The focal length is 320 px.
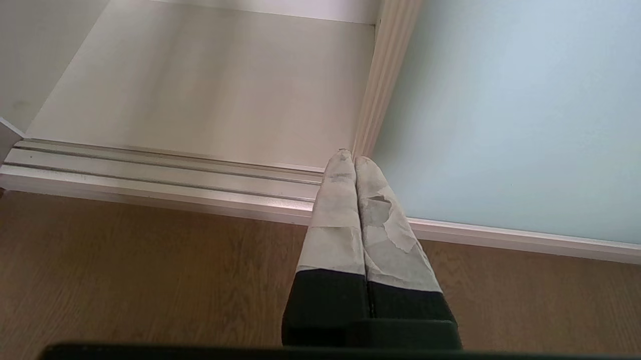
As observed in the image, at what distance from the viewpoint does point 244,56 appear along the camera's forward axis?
2.673ft

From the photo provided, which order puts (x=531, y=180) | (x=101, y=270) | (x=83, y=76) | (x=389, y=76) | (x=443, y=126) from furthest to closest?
(x=83, y=76) → (x=101, y=270) → (x=531, y=180) → (x=443, y=126) → (x=389, y=76)

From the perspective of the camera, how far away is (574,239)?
65.5cm

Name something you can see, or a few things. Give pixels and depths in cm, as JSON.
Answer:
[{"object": "wood floor", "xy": [150, 270], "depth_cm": 66.1}, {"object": "sliding wardrobe door", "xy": [501, 110], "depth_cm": 33.0}]

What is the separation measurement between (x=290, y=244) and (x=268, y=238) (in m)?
0.050

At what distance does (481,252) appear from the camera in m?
0.715

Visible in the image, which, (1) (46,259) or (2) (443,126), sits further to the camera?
(1) (46,259)

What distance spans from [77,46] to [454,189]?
949mm

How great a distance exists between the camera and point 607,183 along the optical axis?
0.451 m

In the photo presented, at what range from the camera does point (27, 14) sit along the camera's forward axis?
0.677 m

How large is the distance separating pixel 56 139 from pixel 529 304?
1.088 m

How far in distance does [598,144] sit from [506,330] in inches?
17.67

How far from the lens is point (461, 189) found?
505mm

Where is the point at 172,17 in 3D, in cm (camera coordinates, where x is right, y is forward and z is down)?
(-41.2, 86.3, -44.9)

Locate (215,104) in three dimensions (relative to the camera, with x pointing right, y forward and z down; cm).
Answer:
(-25.5, 75.4, -18.2)

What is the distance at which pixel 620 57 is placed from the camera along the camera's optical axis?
0.862ft

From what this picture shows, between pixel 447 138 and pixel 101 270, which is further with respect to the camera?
pixel 101 270

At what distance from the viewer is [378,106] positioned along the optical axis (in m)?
0.342
